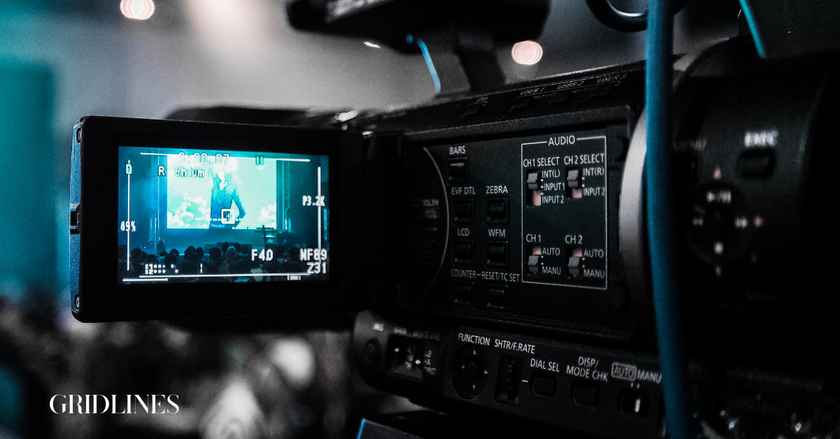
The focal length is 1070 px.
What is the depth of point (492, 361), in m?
0.38
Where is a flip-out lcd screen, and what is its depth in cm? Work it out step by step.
Location: (222, 217)
Edge pixels: (117, 213), (327, 218)
Size in the image = sqrt((327 - 117)^2 + (218 - 213)^2) = 210 px
Real size: about 7.8 cm
Distance from the camera = focal length * real size / size in the image = 1070 * 7.8 / 210 = 39.7 cm
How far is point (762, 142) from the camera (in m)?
0.29
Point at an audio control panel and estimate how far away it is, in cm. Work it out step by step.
Location: (521, 226)
Edge pixels: (411, 216), (617, 233)
Size in the image = sqrt((617 - 411)^2 + (233 - 216)^2) = 207 px
Real size: about 7.1 cm
Distance from the camera = focal length * real size / size in the image = 1070 * 7.1 / 207 = 36.7 cm
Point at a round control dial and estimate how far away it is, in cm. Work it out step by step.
Location: (719, 224)
Edge pixels: (715, 184), (723, 263)
Size in the image = sqrt((723 - 715)^2 + (263 - 184)^2) = 79 px
Real size: about 2.2 cm
Distance from the camera = focal length * real size / size in the image = 1070 * 2.2 / 79 = 29.8 cm
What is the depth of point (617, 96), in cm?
34.1
